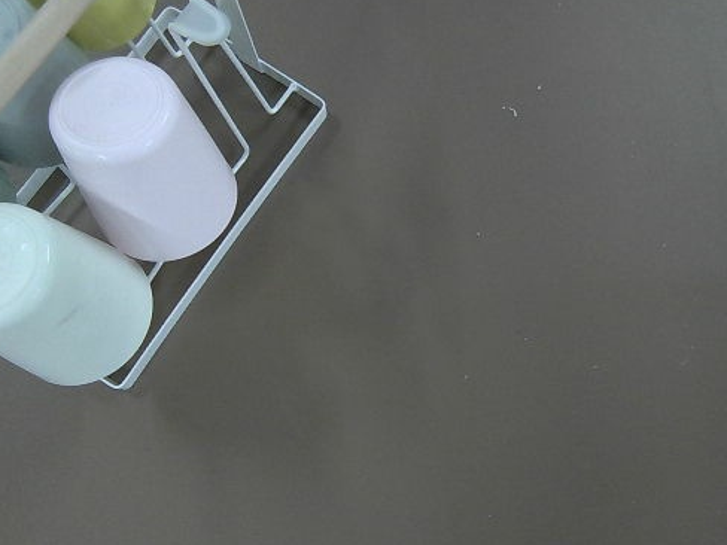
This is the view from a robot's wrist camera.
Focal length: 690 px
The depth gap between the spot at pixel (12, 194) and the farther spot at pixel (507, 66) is 9.5 cm.
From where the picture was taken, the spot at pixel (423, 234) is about 46.0 cm away.
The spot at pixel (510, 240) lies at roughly 45.7 cm from the camera.
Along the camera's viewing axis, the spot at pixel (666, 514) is 41.6 cm out.
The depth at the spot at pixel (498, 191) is 46.5 cm.
